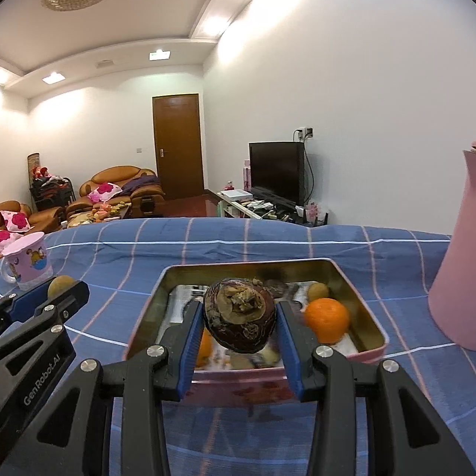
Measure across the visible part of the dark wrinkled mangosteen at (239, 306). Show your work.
Real size ≈ 3.9 cm
Edges: (238, 278), (241, 354)
Apparent size = √((241 - 238)² + (354 - 278)²) = 76 px
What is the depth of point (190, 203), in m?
3.958
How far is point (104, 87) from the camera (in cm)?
291.0
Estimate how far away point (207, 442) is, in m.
0.117
